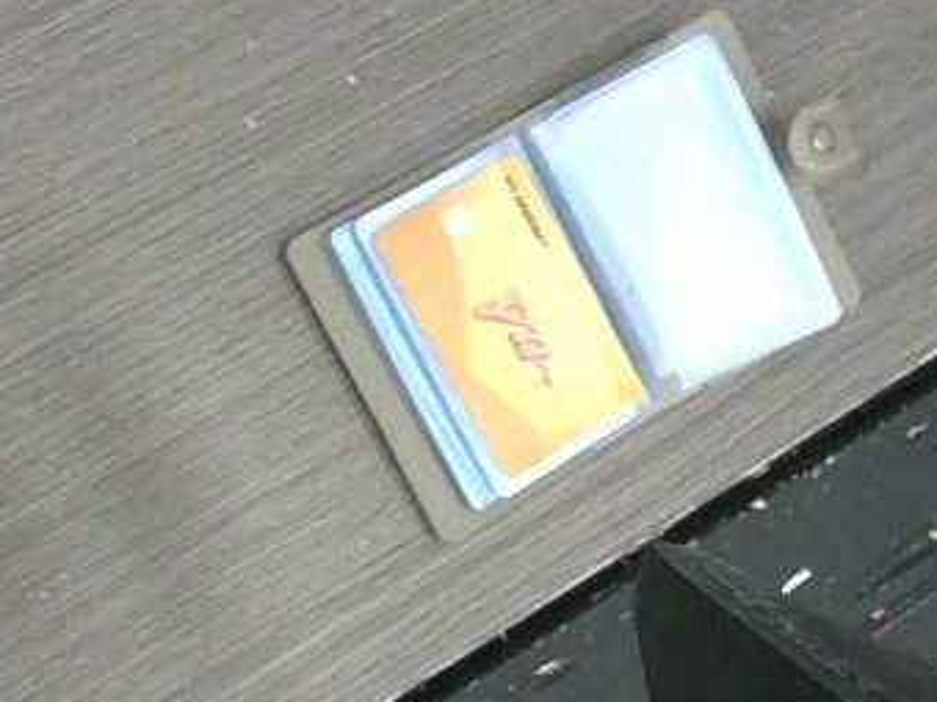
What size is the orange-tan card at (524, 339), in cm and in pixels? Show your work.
True span ≈ 8.7 cm
Endpoints: (442, 194), (582, 442)
Span in the image = sqrt((582 - 442)^2 + (442 - 194)^2) = 285 px
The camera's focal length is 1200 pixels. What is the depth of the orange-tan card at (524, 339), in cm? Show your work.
Depth = focal length * true span / span in the image = 1200 * 8.7 / 285 = 36.6 cm
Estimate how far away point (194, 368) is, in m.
0.351
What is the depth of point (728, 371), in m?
0.367
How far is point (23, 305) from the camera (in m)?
0.340
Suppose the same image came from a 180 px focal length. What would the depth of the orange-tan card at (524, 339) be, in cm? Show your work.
Depth = focal length * true span / span in the image = 180 * 8.7 / 285 = 5.5 cm
